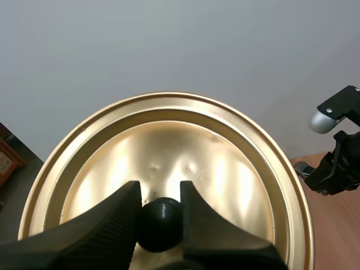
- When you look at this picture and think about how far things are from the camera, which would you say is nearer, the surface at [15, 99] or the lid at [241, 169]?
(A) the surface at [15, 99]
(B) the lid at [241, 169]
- B
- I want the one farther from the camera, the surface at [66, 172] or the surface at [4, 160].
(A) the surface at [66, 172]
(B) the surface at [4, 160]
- B
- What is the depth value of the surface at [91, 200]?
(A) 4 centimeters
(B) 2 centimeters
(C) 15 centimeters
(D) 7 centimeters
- C
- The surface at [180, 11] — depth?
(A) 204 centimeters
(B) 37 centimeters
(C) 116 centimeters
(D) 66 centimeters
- B
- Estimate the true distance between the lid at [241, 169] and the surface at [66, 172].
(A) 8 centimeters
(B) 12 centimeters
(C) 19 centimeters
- B
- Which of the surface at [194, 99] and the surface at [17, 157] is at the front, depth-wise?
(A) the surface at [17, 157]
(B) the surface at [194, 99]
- B
